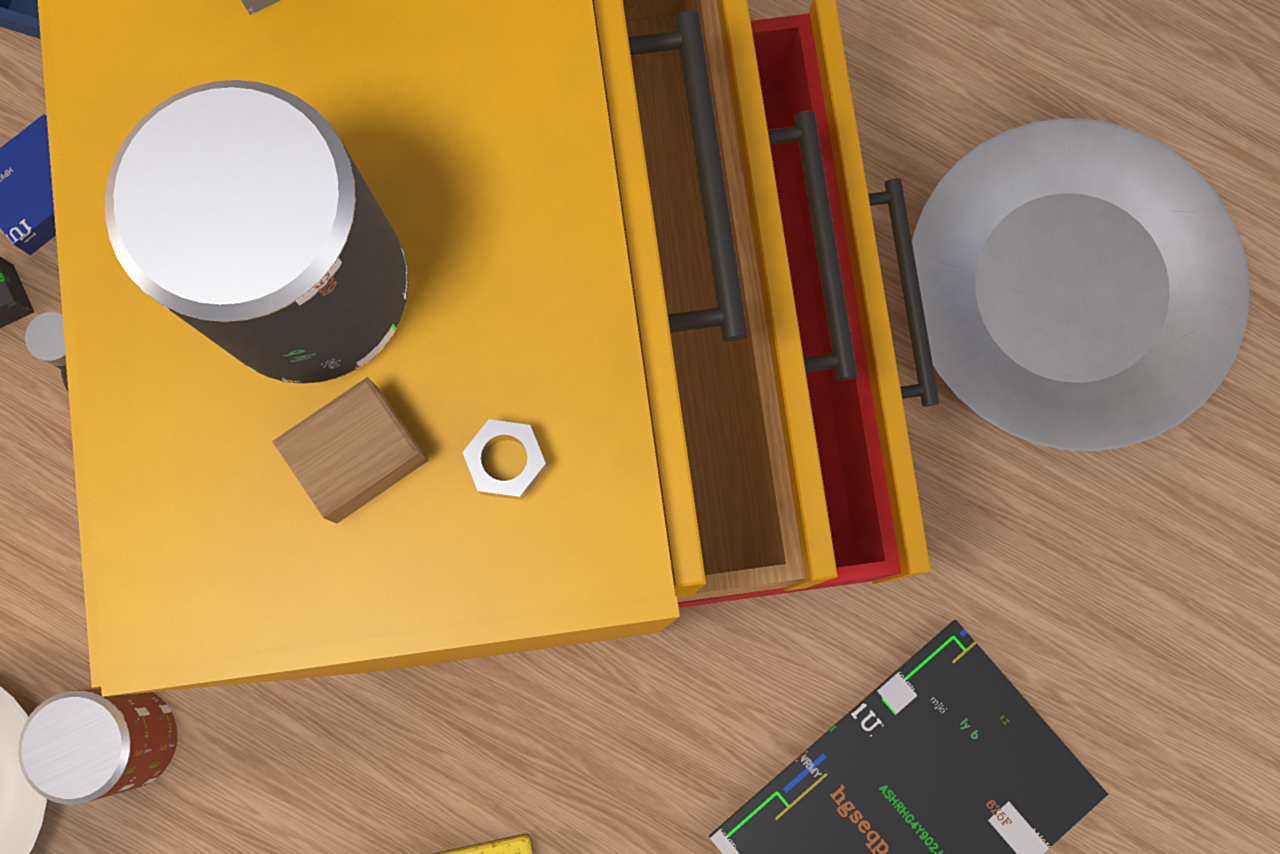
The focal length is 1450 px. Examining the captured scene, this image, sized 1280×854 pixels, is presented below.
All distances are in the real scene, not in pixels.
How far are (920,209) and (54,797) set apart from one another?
75.2 cm

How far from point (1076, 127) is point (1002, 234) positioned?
0.328ft

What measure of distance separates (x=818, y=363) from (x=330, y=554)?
1.026ft

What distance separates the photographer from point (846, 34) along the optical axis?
1150mm

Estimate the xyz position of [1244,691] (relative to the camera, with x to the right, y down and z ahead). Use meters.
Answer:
(0.448, 0.196, 1.072)

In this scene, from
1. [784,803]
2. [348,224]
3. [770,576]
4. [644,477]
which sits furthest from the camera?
[784,803]

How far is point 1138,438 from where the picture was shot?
1.08m

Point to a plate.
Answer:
[1080,284]

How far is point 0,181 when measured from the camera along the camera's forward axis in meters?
1.10

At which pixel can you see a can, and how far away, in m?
[96,744], 0.958 m

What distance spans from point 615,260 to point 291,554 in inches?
6.25

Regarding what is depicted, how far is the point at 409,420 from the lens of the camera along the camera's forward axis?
0.53m

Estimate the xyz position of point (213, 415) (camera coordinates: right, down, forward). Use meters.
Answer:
(-0.155, -0.004, 0.526)

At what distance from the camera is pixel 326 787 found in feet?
3.48

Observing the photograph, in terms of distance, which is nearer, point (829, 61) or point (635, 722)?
point (829, 61)

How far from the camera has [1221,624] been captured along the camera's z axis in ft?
3.54

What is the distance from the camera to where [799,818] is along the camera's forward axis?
1049 millimetres

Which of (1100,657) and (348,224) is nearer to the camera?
(348,224)

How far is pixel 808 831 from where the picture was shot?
104.8cm
